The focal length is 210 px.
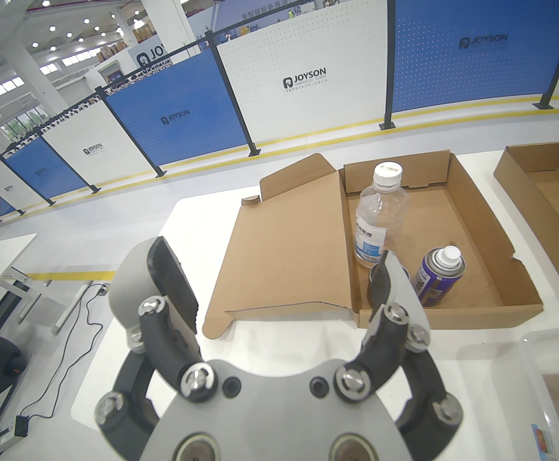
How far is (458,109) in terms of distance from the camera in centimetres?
185.9

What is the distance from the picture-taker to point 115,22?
9.021 ft

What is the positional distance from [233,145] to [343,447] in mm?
2781

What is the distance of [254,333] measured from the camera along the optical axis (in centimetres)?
35.5

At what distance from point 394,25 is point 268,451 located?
2.454 m

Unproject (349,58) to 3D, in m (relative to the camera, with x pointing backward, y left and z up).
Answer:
(-1.725, -0.643, 1.567)

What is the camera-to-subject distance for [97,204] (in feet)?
9.399

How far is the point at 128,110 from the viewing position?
7.558 ft

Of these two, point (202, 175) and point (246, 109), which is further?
point (202, 175)

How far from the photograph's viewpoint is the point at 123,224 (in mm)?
2296

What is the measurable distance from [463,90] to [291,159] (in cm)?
169.8

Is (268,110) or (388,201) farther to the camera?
(268,110)

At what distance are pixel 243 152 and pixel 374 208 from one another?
253.7 cm

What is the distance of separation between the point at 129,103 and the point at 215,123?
99.8cm

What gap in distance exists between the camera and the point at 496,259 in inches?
11.17

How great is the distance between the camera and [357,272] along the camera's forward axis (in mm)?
359

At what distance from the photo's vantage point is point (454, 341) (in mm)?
266

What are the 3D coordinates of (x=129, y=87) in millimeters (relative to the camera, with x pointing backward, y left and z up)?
(-2106, 1548, 1615)

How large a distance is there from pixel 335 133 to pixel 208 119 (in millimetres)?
1413

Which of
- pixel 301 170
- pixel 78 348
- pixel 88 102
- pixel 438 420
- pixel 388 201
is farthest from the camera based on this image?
pixel 88 102

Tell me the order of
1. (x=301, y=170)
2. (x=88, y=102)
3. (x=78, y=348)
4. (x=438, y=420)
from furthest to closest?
(x=88, y=102), (x=78, y=348), (x=301, y=170), (x=438, y=420)

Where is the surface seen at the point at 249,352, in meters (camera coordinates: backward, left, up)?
(-0.337, 0.042, -0.186)

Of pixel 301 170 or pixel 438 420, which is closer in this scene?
pixel 438 420
